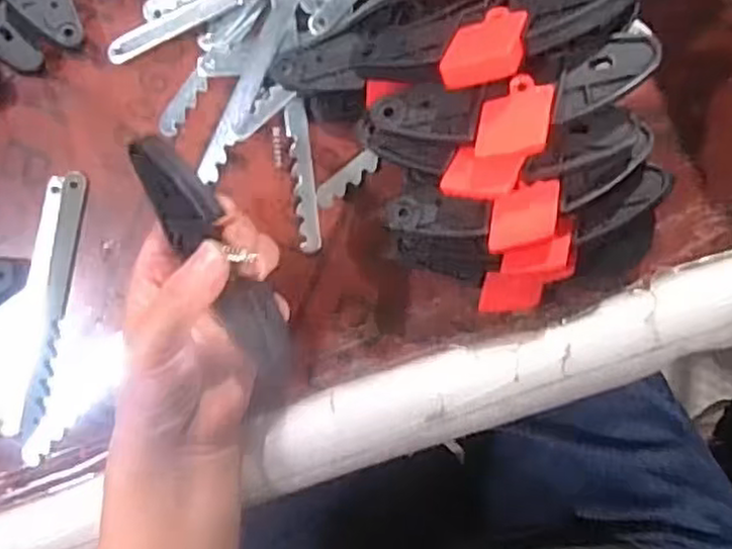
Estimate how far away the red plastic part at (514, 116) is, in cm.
31.2
